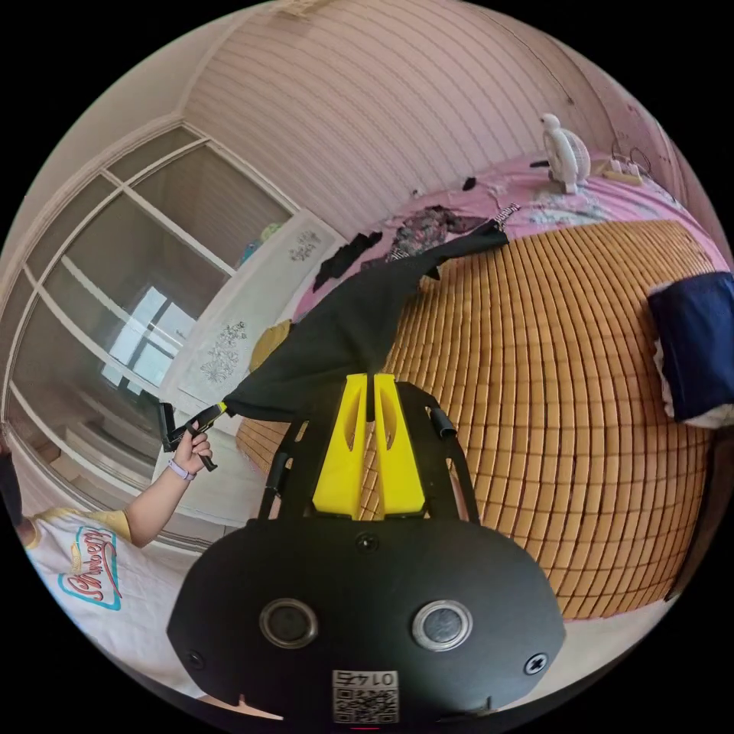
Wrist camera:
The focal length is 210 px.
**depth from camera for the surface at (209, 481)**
Approximately 1.071 m.

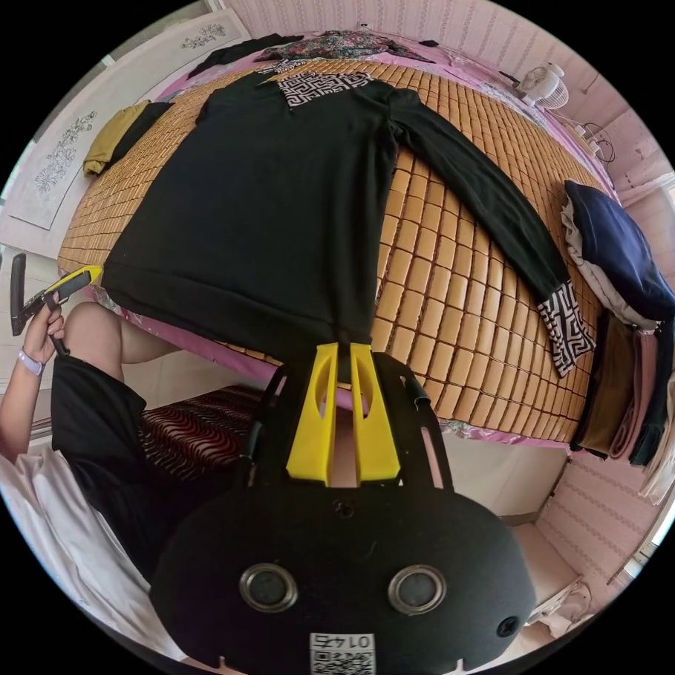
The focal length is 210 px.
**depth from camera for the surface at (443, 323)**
Approximately 0.211 m.

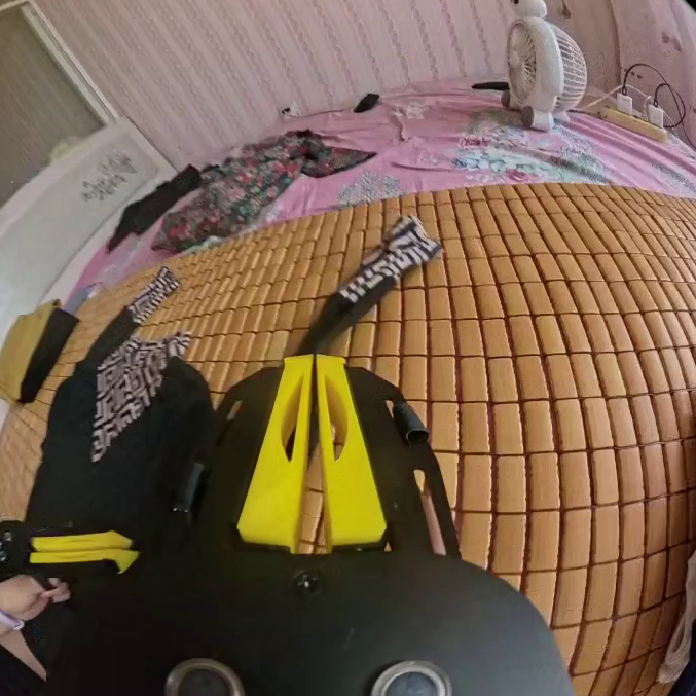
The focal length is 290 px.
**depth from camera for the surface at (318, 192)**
Approximately 0.501 m.

